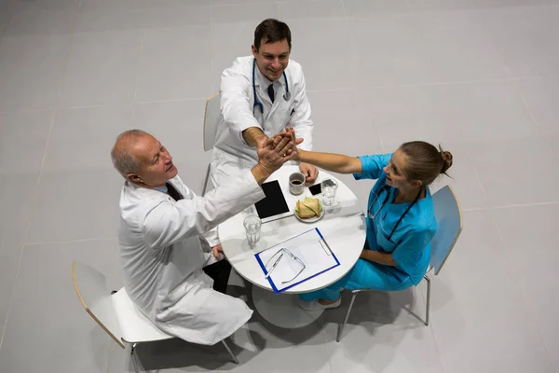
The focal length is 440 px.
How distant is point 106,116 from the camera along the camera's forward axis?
3684mm

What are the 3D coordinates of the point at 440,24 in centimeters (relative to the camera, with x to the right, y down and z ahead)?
(162, -163, 440)

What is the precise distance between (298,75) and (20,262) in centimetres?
218

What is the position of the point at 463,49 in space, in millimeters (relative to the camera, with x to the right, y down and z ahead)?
(1760, -1305, 4172)

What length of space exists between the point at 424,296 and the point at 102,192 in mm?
2370

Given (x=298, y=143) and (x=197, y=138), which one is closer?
(x=298, y=143)

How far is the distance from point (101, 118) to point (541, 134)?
3.65 m

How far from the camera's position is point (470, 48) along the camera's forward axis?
418cm

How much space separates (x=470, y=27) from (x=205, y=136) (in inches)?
123

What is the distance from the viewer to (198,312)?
209cm

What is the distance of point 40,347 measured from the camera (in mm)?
2559

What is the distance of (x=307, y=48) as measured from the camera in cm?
420

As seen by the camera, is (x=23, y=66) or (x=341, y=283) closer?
(x=341, y=283)

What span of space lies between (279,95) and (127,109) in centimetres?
176

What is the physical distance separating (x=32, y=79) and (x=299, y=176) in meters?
3.00

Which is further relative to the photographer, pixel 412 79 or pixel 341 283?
pixel 412 79

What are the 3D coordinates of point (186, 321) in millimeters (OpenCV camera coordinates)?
(-447, 649, 2104)

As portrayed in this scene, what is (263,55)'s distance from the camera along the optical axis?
7.72 feet

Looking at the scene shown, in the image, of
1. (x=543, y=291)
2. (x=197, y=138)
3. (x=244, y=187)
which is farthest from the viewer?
(x=197, y=138)

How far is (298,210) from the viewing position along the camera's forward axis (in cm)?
217

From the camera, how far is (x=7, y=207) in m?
3.15

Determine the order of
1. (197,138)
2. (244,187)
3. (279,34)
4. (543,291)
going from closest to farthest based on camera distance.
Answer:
(244,187)
(279,34)
(543,291)
(197,138)

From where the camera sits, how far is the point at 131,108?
3730 millimetres
